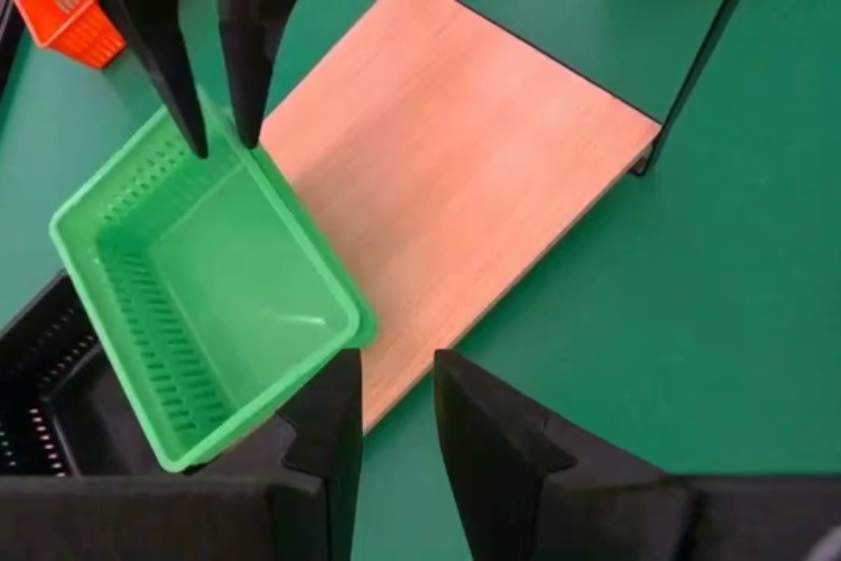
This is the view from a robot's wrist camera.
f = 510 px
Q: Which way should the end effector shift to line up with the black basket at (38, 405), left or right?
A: Left.
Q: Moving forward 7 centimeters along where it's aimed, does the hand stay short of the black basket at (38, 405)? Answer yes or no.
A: Yes.
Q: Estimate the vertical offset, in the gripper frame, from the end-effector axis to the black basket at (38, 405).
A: Down: 13.0 centimeters.
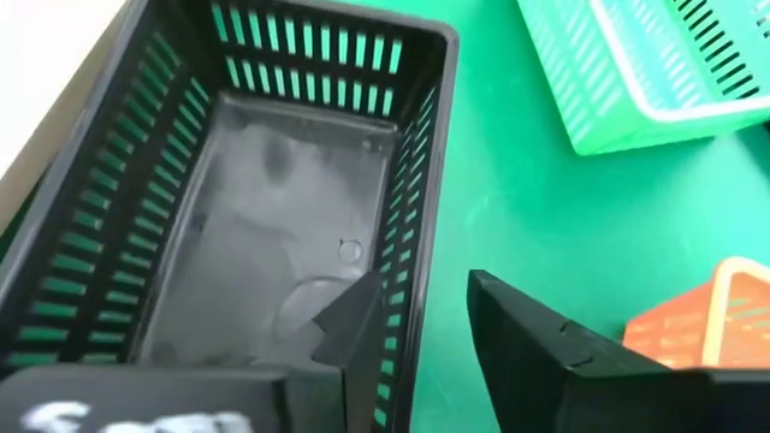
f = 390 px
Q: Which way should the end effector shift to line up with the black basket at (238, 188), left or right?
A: Left.
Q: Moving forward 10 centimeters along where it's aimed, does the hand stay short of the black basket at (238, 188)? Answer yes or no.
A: No.
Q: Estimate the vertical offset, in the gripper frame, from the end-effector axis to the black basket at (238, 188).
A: Up: 1.0 centimeters.
